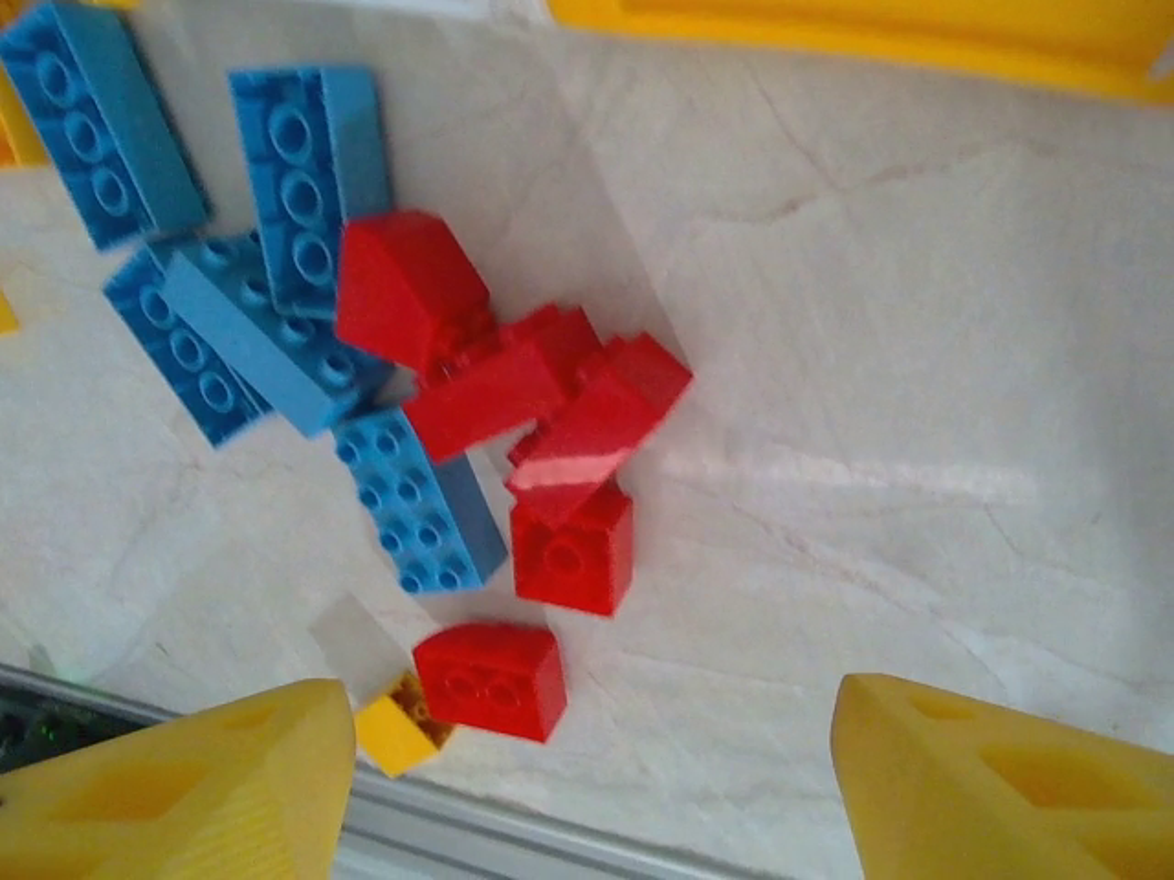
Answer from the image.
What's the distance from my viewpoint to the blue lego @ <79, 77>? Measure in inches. Looks like 8.2 inches.
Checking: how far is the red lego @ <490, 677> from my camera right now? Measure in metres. Close to 0.241 metres.
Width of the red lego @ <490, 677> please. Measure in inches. roughly 1.4 inches
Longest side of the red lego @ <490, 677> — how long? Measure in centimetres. 5.2 centimetres or so.
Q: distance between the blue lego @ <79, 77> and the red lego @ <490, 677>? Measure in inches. Around 8.7 inches.
